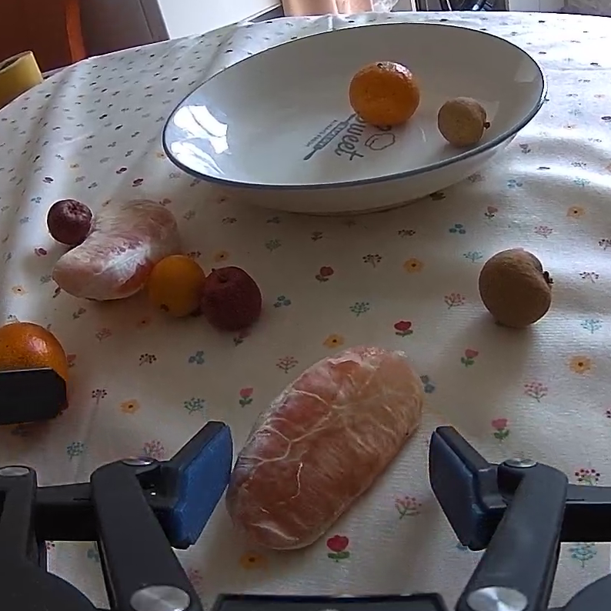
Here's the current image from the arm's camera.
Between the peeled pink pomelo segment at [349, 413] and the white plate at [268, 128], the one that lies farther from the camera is the white plate.
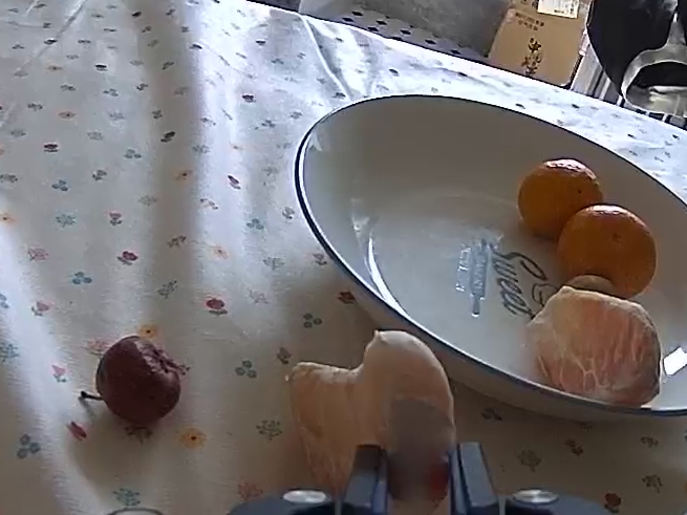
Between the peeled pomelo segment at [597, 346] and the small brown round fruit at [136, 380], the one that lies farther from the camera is the peeled pomelo segment.
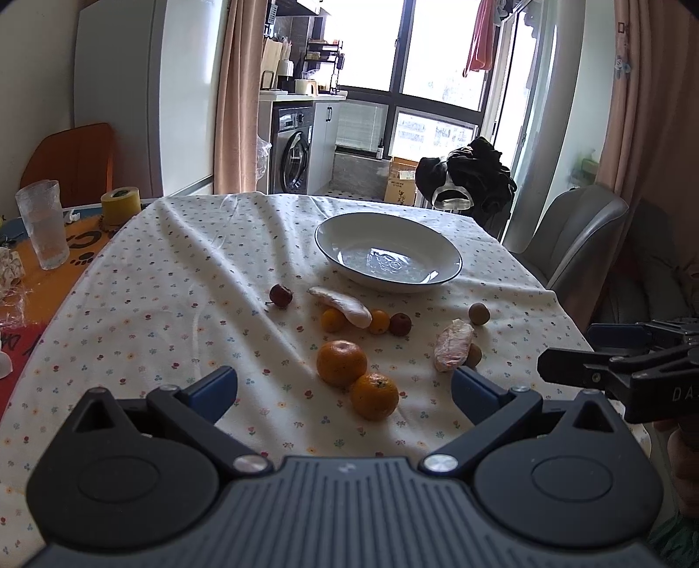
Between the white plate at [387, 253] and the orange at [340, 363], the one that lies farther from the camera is the white plate.
